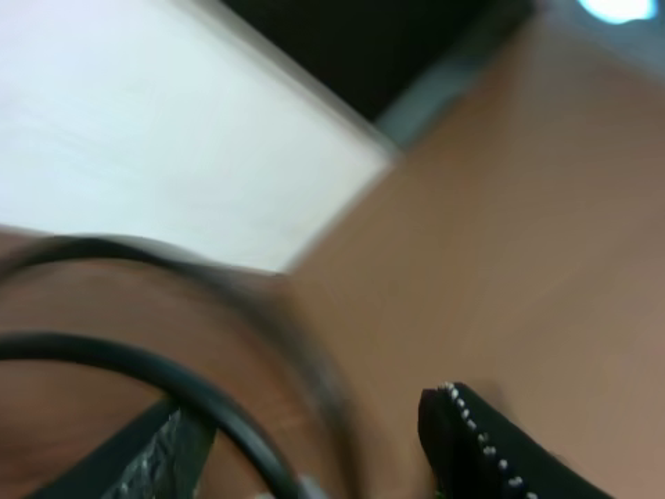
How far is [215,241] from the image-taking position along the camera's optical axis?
2.741 feet

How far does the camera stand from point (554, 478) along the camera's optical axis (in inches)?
2.32

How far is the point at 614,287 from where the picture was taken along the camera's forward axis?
0.739 m

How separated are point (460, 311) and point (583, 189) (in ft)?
0.991

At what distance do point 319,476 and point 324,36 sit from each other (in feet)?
2.171

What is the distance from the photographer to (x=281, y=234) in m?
0.944

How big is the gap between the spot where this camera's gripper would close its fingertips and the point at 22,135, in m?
0.566

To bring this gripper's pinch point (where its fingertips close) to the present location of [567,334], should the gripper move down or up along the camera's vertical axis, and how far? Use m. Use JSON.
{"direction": "down", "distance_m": 0.109}

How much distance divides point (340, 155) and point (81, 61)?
477 millimetres

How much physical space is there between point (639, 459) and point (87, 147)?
90.4cm

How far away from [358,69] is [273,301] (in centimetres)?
48.4

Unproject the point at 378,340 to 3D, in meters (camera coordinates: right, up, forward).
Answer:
(0.094, -0.185, 0.922)

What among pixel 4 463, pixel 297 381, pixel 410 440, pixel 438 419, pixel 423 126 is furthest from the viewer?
pixel 423 126

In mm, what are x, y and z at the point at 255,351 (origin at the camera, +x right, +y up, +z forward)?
(-133, -175, 770)

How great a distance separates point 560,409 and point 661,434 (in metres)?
0.136

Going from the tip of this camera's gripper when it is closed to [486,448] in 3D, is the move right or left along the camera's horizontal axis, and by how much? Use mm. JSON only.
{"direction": "right", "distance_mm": 26}

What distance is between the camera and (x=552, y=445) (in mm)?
743

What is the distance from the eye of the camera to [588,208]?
30.53 inches

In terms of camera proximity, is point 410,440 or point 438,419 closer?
point 438,419

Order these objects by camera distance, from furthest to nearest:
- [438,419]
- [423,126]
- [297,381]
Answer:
[423,126], [297,381], [438,419]

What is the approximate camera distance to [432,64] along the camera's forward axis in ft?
2.888

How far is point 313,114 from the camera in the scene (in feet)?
2.449

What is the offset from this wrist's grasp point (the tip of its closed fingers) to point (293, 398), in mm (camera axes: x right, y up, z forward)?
(-64, -216, 658)

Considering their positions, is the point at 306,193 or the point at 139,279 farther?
the point at 306,193

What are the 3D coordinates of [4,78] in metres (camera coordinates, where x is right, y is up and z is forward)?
(-0.341, 0.178, 0.456)

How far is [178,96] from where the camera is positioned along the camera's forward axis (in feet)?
1.916

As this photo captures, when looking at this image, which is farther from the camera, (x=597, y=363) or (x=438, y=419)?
(x=597, y=363)
